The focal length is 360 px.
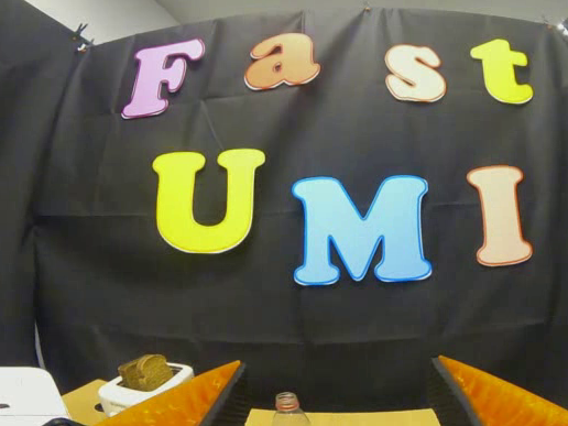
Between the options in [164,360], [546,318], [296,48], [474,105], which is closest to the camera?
[164,360]

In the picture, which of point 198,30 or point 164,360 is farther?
point 198,30

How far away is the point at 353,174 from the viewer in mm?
959

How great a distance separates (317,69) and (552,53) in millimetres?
892

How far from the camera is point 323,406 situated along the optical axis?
82.9cm

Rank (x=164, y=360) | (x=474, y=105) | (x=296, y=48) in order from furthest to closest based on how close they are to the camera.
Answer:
(x=296, y=48)
(x=474, y=105)
(x=164, y=360)

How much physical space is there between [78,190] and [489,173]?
1294 mm

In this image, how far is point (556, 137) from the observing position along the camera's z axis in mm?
837

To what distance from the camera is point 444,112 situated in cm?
95.2

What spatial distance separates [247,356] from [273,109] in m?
0.802

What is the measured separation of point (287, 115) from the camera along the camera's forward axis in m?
1.015

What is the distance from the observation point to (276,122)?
1.011 meters

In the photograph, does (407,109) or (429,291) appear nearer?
(429,291)

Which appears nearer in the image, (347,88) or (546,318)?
(546,318)

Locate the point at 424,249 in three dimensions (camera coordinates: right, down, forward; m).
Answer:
(0.364, 0.109, 0.875)

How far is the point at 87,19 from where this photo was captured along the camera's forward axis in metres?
1.901

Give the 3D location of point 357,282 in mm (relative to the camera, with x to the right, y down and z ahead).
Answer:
(186, 204, 892)

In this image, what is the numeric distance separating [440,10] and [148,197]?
1.288m

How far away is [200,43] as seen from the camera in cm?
111.2

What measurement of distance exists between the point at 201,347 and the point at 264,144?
679 millimetres

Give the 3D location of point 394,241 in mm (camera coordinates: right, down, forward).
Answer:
(286, 85, 894)

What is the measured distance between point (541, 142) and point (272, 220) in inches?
33.52

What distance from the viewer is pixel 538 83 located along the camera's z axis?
2.941 feet
